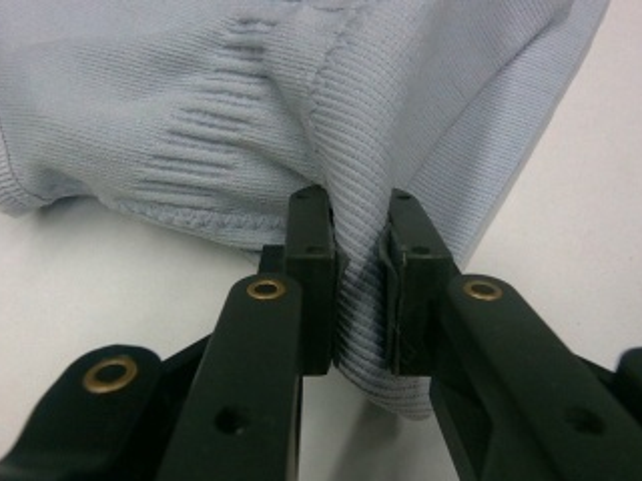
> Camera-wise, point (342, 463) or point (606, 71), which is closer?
point (342, 463)
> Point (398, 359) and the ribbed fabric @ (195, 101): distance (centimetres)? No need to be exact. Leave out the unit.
7
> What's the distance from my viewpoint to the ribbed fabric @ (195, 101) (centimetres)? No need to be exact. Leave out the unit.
10
